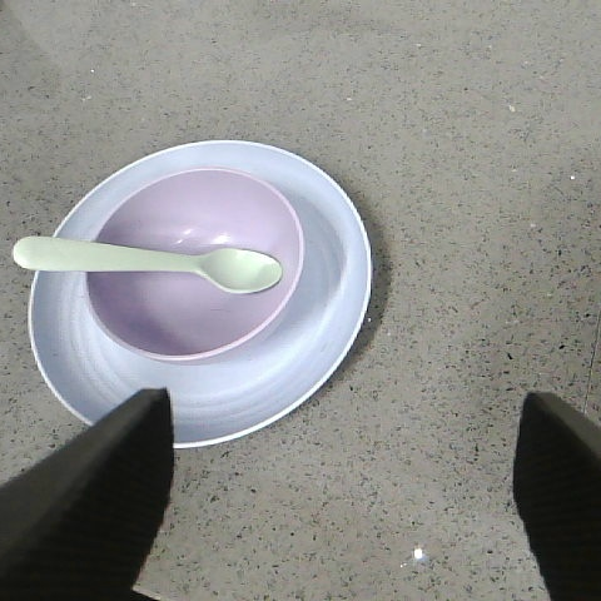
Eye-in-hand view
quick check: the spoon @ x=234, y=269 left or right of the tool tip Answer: left
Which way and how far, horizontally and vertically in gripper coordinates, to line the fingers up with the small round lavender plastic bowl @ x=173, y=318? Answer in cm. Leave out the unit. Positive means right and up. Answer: [-11.1, -9.7]
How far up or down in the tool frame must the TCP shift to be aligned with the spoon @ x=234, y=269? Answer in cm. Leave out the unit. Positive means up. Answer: -6.9
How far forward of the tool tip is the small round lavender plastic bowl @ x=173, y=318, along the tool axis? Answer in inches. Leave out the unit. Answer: 10.4
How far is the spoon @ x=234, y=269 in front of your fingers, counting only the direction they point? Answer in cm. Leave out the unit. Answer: 28.1
